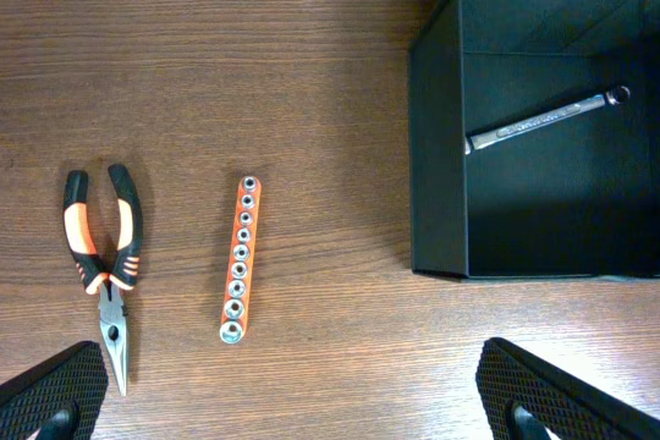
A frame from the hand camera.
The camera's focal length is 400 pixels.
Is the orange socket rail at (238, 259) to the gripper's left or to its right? left
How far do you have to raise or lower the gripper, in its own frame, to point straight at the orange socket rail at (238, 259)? down by 0.08 metres
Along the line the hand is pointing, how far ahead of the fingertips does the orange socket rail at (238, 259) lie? about 0.17 metres
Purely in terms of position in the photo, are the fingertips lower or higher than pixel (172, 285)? lower
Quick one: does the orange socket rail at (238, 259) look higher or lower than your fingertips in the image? higher
